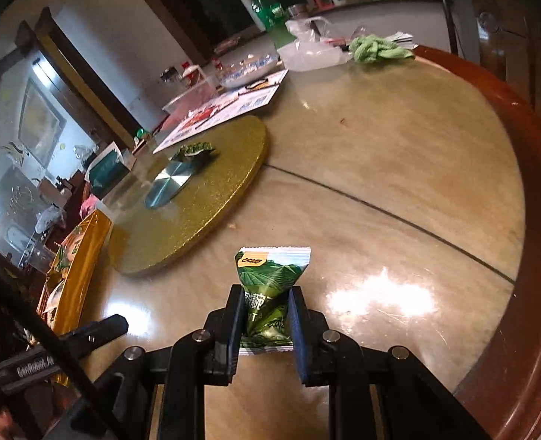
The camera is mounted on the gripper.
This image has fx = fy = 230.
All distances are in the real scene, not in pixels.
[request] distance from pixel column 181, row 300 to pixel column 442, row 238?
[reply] 0.231 metres
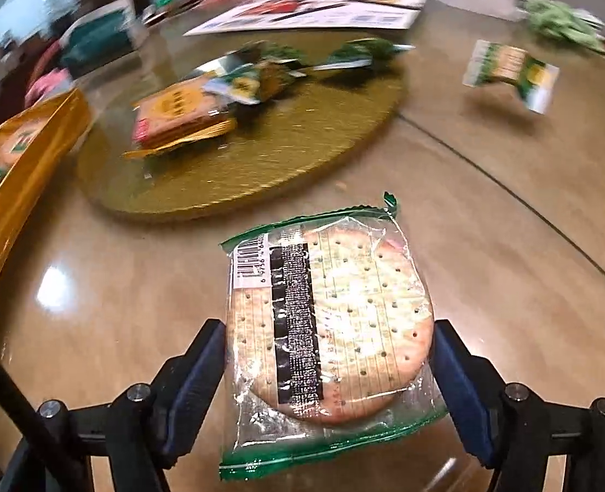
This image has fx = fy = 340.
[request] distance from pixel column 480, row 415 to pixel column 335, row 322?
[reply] 0.054 metres
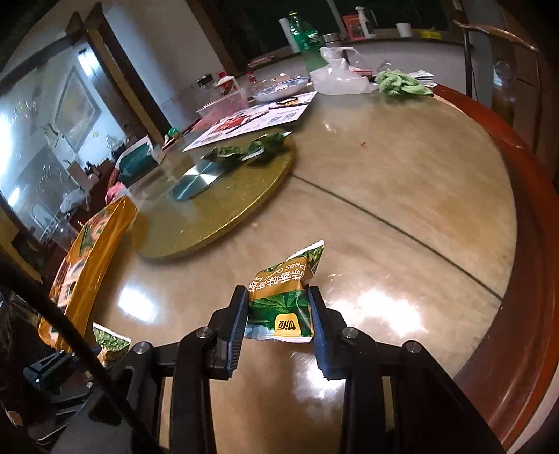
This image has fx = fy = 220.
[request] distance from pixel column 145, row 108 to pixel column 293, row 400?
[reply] 2.081 metres
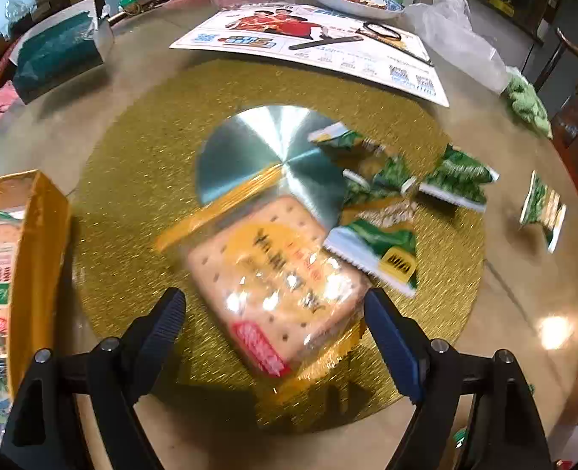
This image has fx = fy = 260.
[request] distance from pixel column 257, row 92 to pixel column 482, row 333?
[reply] 0.268 metres
